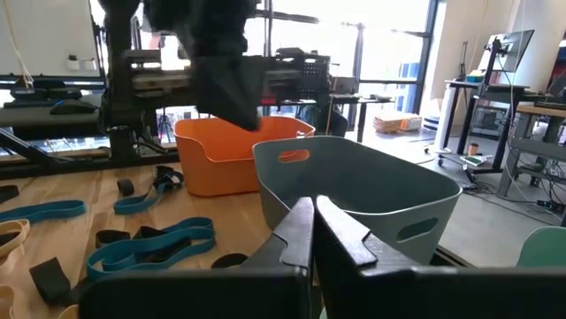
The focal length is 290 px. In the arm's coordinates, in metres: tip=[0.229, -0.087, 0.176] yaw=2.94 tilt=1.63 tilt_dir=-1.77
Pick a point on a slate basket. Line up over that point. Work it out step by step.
Slate basket: pixel (355, 195)
Going straight down, the gripper lands: below the image
Offset right in the image ≈ 0.114 m
Offset up in the image ≈ 0.361 m
Image right, in the arm's axes = (cos(yaw), sin(yaw)) = (cos(2.94), sin(2.94)) = (-0.980, 0.200)
Image up, in the arm's axes = (-sin(yaw), cos(yaw)) = (-0.200, -0.980)
Move = offset right · image right + offset up · image up = 0.114 · (-0.980, 0.200) + 0.361 · (-0.200, -0.980) = (-0.184, -0.331) m
Goal = tip + move = (0.229, -0.087) + (-0.184, -0.331) = (0.045, -0.418) m
Distance to move = √((-0.184)² + (-0.331)²) = 0.379 m
Lined up before moving (within 0.02 m)? 0.379 ≥ 0.02, so no
